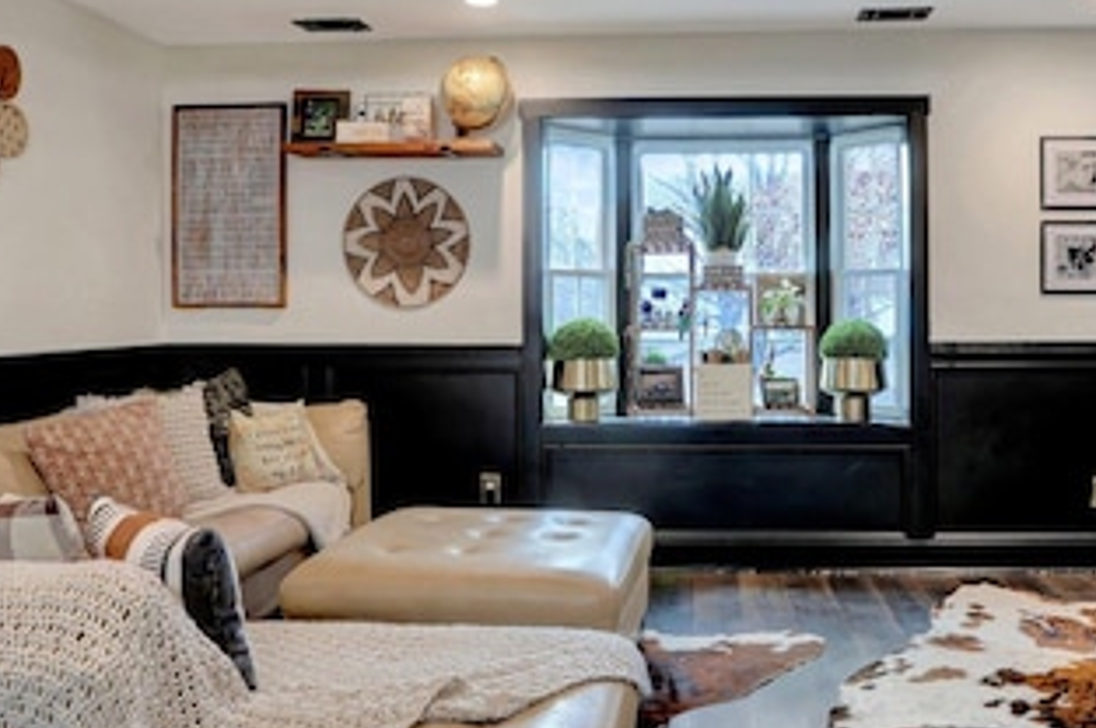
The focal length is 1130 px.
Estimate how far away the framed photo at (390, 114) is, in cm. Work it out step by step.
Edges: (349, 119), (434, 117)
Physical size ≈ 37.7 cm
Size in the image = sqrt((434 - 349)^2 + (119 - 117)^2) = 85 px
Distance from the camera = focal length * physical size / size in the image = 1130 * 37.7 / 85 = 501.2 cm
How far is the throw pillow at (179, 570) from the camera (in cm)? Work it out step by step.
Edges: (81, 521), (256, 670)
Physical size ≈ 37.3 cm
Size in the image = sqrt((256 - 81)^2 + (670 - 521)^2) = 230 px
Distance from the camera = focal length * physical size / size in the image = 1130 * 37.3 / 230 = 183.3 cm
